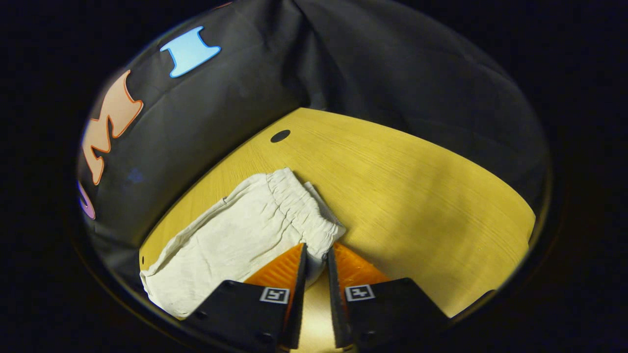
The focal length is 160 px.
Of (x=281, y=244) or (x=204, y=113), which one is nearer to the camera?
(x=281, y=244)

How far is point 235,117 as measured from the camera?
1.237ft

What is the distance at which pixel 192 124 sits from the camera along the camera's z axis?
0.303 m

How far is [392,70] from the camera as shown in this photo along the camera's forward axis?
13.64 inches

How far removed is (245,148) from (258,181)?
24.1cm

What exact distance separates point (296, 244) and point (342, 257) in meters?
0.053

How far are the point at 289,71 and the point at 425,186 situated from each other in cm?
51.8

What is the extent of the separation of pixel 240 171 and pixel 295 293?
310 millimetres

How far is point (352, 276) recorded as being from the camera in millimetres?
77

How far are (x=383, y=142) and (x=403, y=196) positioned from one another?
11.7 cm

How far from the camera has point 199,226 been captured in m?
0.206

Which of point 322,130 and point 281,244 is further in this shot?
point 322,130

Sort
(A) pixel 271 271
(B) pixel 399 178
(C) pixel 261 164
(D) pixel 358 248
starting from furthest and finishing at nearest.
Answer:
(C) pixel 261 164 → (B) pixel 399 178 → (D) pixel 358 248 → (A) pixel 271 271

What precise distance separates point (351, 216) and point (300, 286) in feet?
0.337

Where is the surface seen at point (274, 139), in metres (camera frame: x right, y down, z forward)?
(-0.102, -0.116, 0.372)

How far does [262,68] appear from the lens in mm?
324

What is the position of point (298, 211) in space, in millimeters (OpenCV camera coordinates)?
(-17, 37, 162)

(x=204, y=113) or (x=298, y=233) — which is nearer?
(x=298, y=233)

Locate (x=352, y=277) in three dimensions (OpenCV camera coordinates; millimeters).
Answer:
(23, 67, 76)

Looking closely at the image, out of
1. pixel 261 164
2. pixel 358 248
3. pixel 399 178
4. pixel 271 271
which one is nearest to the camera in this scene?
pixel 271 271

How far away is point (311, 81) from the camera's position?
0.466m

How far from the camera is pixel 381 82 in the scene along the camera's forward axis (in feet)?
1.355

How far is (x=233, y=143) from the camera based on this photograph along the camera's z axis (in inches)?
16.54
